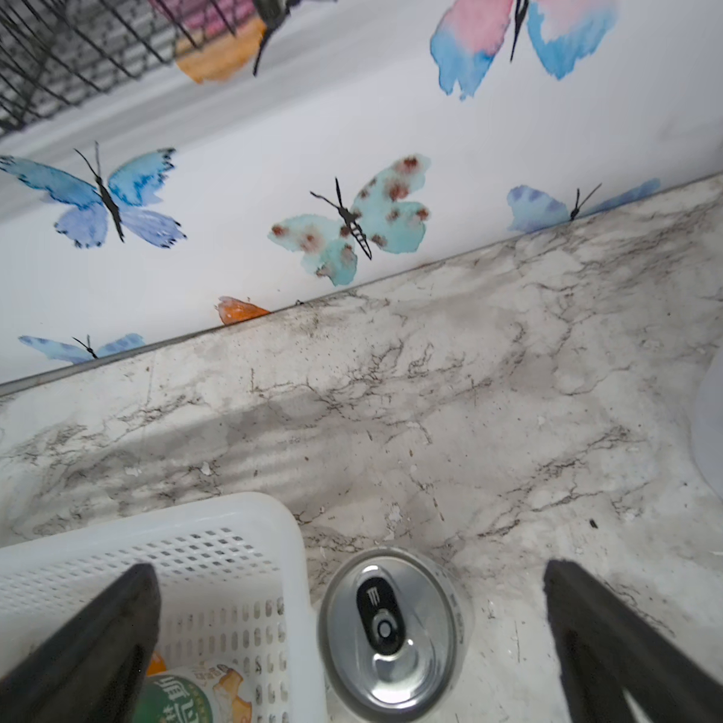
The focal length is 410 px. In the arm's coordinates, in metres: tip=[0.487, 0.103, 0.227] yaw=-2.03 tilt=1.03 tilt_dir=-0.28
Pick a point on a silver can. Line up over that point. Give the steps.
Silver can: pixel (393, 623)
Where the gripper would land: (398, 603)
Offset right in the image ≈ -0.002 m
Offset up in the image ≈ -0.007 m
Image right, in the arm's axes = (cos(yaw), sin(yaw)) = (cos(-2.03), sin(-2.03)) = (-0.443, -0.896)
Image up, in the arm's axes = (-sin(yaw), cos(yaw)) = (0.896, -0.443)
Move = offset right × image right + offset up × image up = -0.002 × (-0.443, -0.896) + (-0.007) × (0.896, -0.443) = (-0.005, 0.005) m
Goal = tip + move = (0.487, 0.103) + (-0.005, 0.005) = (0.482, 0.108) m
Distance to move = √((-0.005)² + 0.005²) = 0.007 m
Lined up before moving (within 0.02 m)? 0.007 < 0.02, so yes
